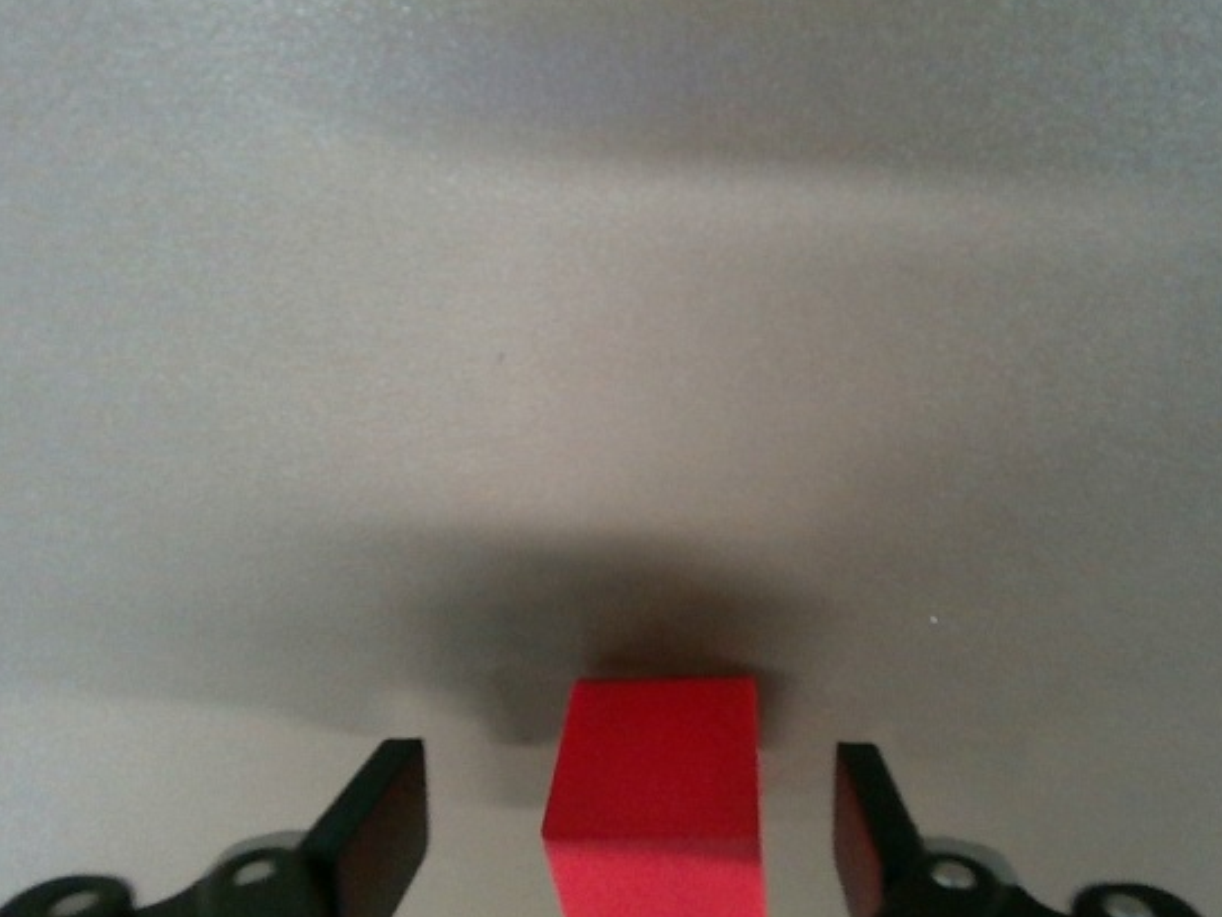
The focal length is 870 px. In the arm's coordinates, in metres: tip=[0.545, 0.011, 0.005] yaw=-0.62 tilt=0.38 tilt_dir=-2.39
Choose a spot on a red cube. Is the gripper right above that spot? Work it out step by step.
Red cube: at (655, 814)
Where the gripper would land: (629, 811)
Offset right in the image ≈ 0.008 m
Offset up in the image ≈ 0.024 m
Image right, in the arm's axes = (cos(yaw), sin(yaw)) = (cos(-0.62), sin(-0.62)) = (0.814, -0.581)
Image up, in the arm's axes = (-sin(yaw), cos(yaw)) = (0.581, 0.814)
Move = offset right × image right + offset up × image up = 0.008 × (0.814, -0.581) + 0.024 × (0.581, 0.814) = (0.020, 0.015) m
Target = tip + move = (0.545, 0.011) + (0.020, 0.015) = (0.565, 0.026) m
Length of the move = √(0.020² + 0.015²) = 0.025 m
Lined up (within 0.02 m)? 0.025 ≥ 0.02, so no
